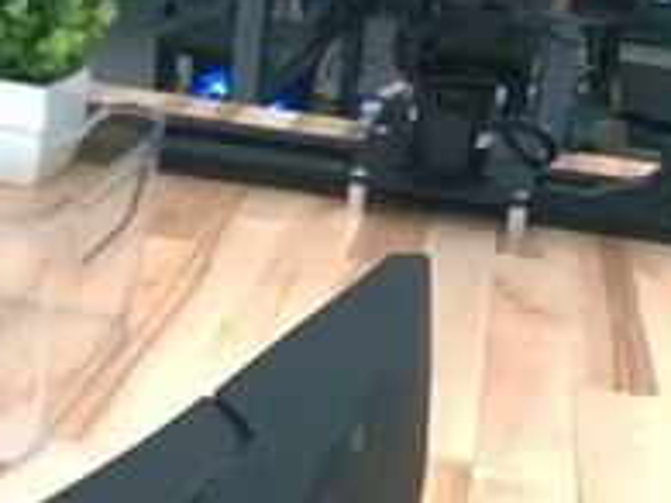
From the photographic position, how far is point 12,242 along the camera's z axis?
0.426 metres

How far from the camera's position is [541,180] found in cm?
80.0

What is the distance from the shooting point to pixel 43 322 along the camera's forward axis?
49.7 cm

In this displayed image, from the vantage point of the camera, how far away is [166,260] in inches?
26.26

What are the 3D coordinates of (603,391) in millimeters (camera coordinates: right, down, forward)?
(136, 70, 560)

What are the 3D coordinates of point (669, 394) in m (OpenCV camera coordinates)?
(0.170, 0.072, 0.560)

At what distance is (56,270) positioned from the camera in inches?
17.85

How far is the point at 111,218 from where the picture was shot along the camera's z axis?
499 millimetres

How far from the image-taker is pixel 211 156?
0.804m

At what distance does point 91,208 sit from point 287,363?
0.398 meters

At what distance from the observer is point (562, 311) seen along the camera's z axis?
644mm

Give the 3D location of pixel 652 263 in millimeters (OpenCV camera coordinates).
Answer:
(210, 8, 723)

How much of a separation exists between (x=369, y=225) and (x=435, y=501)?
0.295m

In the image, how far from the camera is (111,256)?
1.694ft

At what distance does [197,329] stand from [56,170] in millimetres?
231
